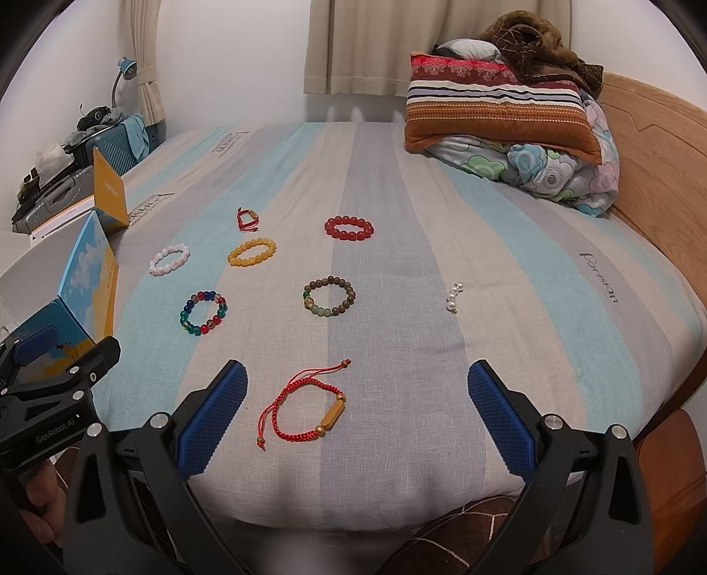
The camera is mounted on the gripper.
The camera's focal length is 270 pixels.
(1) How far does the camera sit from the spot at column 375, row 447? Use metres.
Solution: Looks like 0.197 metres.
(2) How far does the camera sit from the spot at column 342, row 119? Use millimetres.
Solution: Looks like 1120 millimetres.
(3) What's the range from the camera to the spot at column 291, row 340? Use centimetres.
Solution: Around 27.3 centimetres.
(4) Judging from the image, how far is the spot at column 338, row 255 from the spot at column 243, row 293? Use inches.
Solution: I'd say 5.6 inches.
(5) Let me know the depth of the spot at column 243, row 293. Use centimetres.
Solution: Close to 31.6 centimetres.
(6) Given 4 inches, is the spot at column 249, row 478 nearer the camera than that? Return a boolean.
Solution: false
